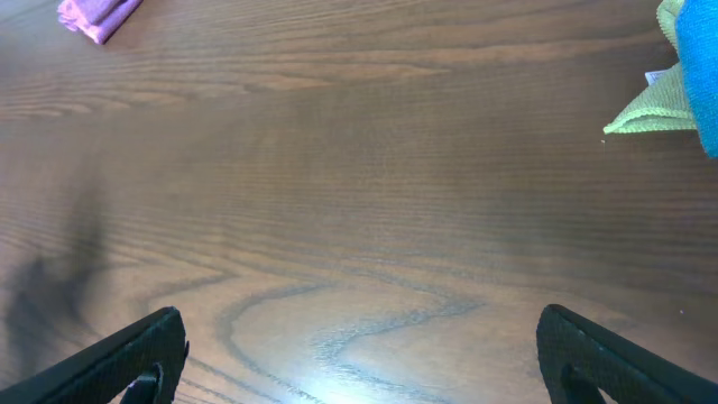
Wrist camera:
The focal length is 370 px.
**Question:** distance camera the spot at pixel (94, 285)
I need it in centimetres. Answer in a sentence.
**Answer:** The spot at pixel (94, 285) is at a depth of 35.7 cm.

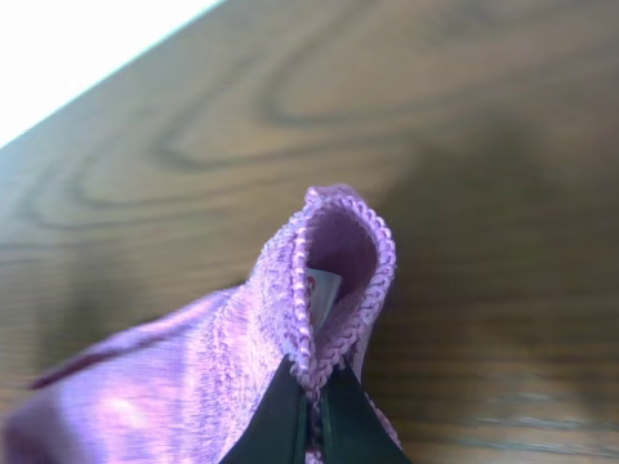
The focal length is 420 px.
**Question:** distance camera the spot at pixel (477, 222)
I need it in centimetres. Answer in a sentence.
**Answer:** The spot at pixel (477, 222) is at a depth of 14.9 cm.

